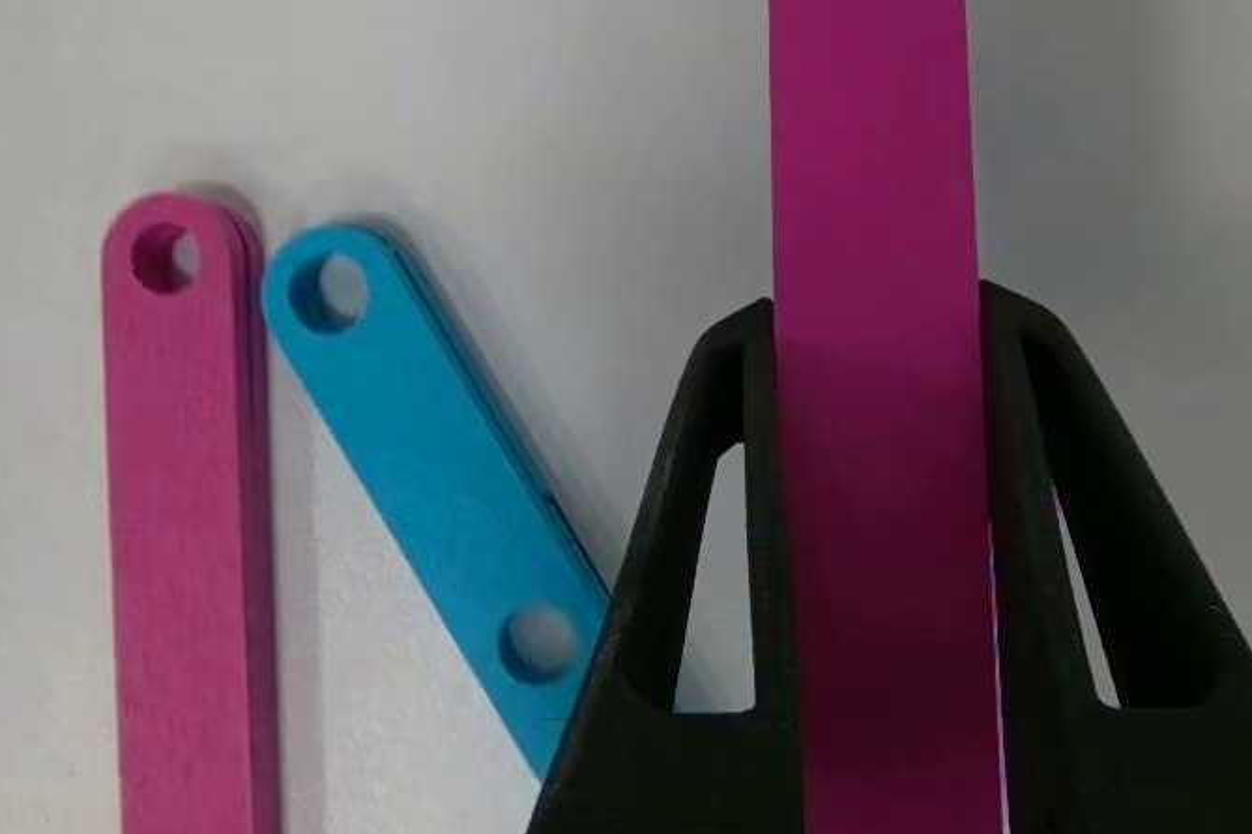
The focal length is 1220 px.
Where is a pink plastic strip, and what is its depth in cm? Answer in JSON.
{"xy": [874, 217], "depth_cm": 12.6}
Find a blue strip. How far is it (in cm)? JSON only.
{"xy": [384, 367], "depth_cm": 15.0}
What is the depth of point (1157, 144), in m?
0.15
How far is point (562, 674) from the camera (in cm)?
15.0
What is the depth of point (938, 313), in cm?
12.4
